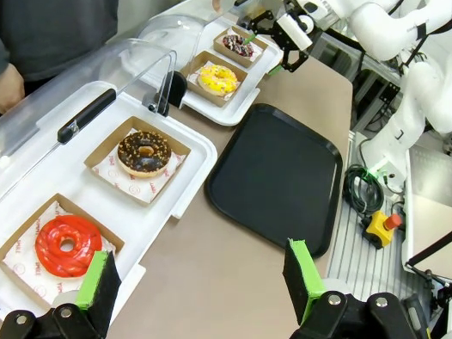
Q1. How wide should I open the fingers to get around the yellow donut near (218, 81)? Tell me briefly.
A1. Around 9.2 cm across.

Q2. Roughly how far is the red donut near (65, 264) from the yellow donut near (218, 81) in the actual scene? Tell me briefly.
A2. About 51.1 cm.

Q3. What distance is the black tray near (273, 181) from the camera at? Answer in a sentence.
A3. It's roughly 60.7 cm from the lens.

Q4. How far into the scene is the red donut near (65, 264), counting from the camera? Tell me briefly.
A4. Somewhere near 37.9 cm.

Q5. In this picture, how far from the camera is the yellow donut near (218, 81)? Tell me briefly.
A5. Looks like 69.9 cm.

